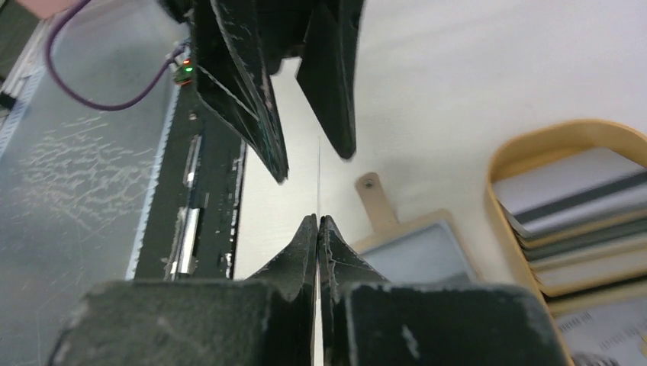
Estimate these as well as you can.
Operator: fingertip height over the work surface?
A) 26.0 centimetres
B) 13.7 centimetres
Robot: B
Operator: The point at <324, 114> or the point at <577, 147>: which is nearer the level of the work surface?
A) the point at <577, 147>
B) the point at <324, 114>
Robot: A
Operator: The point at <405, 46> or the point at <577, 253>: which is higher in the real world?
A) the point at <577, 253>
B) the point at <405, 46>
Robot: A
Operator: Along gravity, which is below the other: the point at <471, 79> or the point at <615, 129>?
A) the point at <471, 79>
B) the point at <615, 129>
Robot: A
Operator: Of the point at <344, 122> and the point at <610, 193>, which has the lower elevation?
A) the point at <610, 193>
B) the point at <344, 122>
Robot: A
